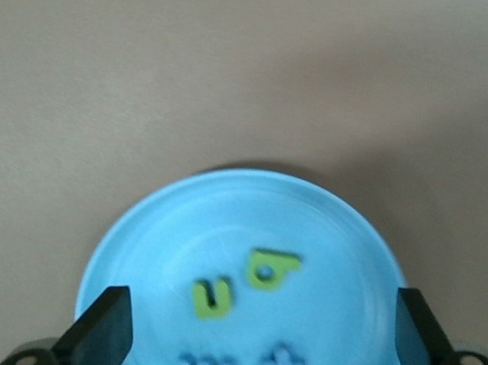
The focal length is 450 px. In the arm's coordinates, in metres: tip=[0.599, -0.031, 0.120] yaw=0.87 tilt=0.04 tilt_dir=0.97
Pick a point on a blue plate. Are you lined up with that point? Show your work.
Blue plate: at (243, 208)
Where the gripper would land: (268, 226)
Error right in the image: about -0.015 m
Error up in the image: about 0.012 m
Image right, in the arm's axes = (cos(yaw), sin(yaw)) = (cos(0.87), sin(0.87)) = (0.645, 0.764)
Image up, in the arm's axes = (-sin(yaw), cos(yaw)) = (-0.764, 0.645)
Move = error right * image right + error up * image up = -0.015 * (0.645, 0.764) + 0.012 * (-0.764, 0.645) = (-0.019, -0.004) m
Target = tip + move = (0.599, -0.031) + (-0.019, -0.004) = (0.580, -0.035) m
Distance to move = sqrt((-0.019)^2 + (-0.004)^2) = 0.019 m
Lined up (within 0.02 m)? 0.019 < 0.02, so yes
